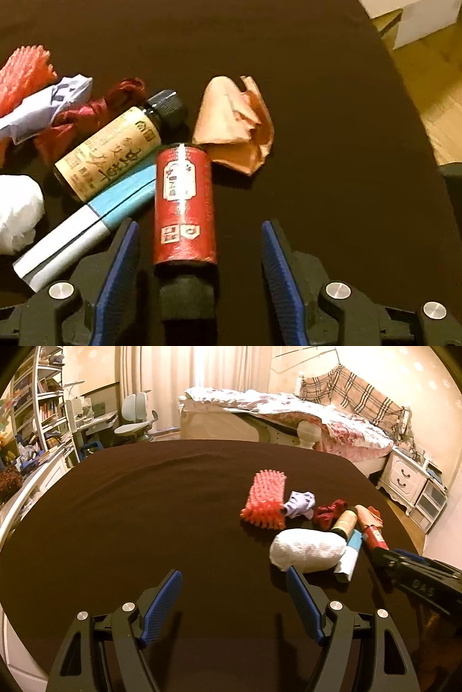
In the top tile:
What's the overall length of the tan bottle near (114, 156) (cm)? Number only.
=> 6.9
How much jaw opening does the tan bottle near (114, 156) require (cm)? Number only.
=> 2.3
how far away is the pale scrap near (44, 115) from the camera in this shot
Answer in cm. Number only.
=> 17.7
